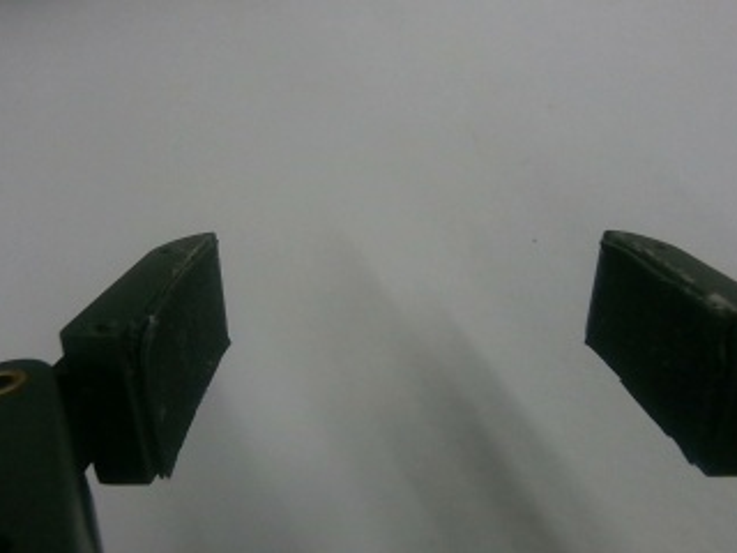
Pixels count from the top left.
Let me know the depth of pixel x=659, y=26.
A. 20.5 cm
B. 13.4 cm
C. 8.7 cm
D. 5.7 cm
A
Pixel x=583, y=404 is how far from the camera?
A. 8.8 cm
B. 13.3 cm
B
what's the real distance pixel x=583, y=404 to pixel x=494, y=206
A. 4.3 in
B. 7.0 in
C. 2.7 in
C
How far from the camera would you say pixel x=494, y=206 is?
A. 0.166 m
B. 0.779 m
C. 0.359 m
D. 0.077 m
A
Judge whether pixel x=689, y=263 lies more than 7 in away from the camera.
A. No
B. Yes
A
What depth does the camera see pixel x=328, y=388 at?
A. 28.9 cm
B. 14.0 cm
B
